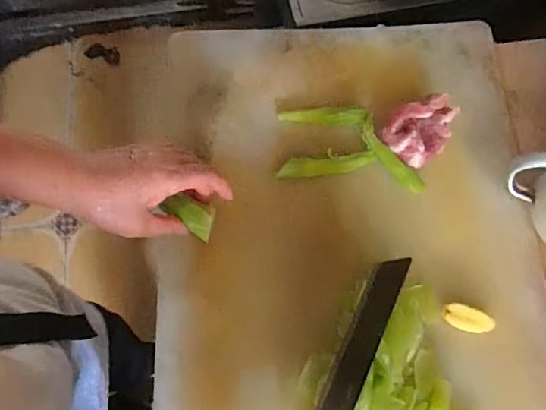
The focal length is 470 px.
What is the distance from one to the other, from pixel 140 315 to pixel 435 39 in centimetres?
90.9

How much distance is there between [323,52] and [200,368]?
36.1cm

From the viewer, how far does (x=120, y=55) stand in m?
1.368

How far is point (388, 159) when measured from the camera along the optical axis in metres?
0.482

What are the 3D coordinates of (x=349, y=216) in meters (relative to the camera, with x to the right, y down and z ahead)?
(0.079, 0.012, 0.481)

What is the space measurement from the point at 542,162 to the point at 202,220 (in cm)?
30.1

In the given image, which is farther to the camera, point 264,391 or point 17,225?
point 17,225

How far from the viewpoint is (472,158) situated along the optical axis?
0.489 m

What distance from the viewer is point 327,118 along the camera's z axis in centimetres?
50.0

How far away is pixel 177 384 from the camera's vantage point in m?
0.428

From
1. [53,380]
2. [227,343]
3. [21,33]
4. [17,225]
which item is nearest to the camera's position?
[53,380]

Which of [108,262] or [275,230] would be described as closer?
[275,230]

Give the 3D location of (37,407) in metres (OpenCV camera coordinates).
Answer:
(-0.188, 0.161, 0.374)

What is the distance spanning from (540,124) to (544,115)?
0.013 metres

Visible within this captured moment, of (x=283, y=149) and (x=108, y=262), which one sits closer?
(x=283, y=149)

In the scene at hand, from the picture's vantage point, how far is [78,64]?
4.465 ft

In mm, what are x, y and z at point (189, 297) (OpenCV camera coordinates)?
(-81, 90, 458)

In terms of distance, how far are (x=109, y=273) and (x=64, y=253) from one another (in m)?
0.124

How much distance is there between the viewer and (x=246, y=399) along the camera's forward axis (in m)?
0.417

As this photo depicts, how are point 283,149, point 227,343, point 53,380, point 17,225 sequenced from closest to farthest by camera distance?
point 53,380, point 227,343, point 283,149, point 17,225

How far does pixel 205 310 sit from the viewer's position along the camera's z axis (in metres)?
0.455

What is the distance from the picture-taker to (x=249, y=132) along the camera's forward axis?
499 millimetres

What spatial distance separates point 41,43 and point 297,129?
1.229 metres
